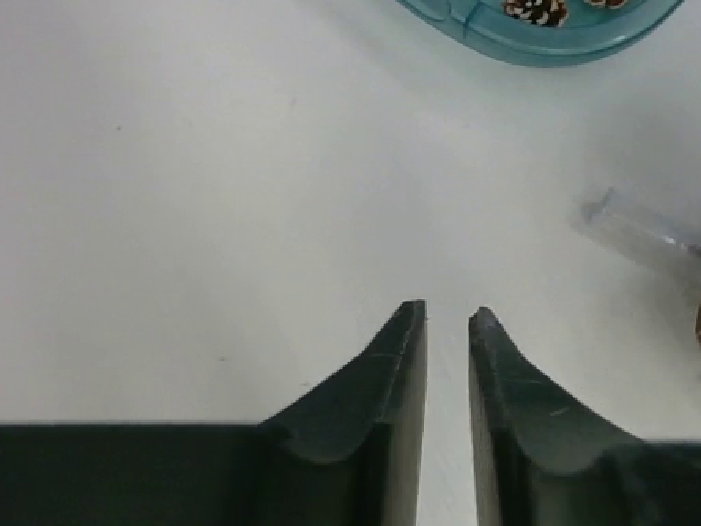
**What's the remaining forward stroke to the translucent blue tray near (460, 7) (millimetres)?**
Approximately 213mm.

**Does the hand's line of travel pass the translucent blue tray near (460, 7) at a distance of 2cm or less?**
No.

